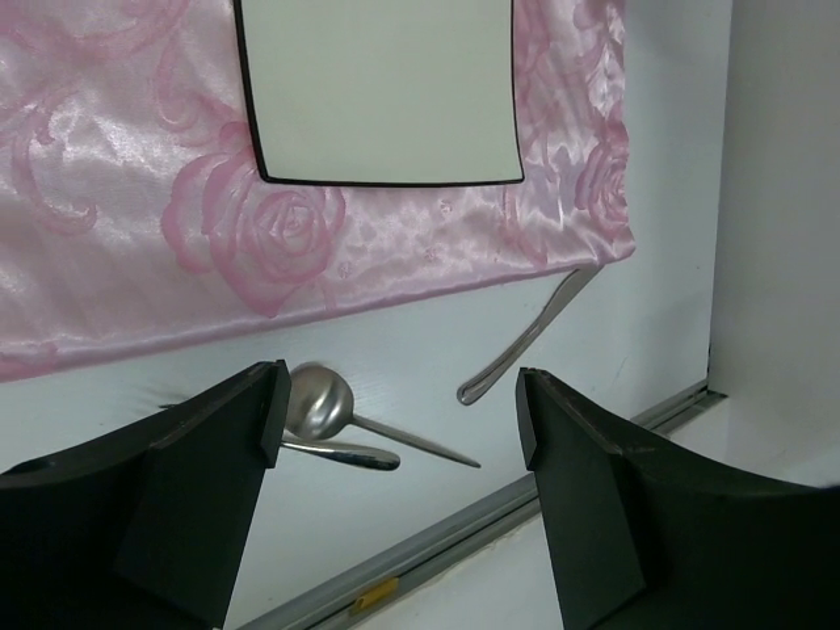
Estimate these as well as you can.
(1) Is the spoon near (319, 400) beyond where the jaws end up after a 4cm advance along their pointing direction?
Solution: Yep
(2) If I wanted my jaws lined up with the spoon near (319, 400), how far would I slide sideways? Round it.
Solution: Left 6cm
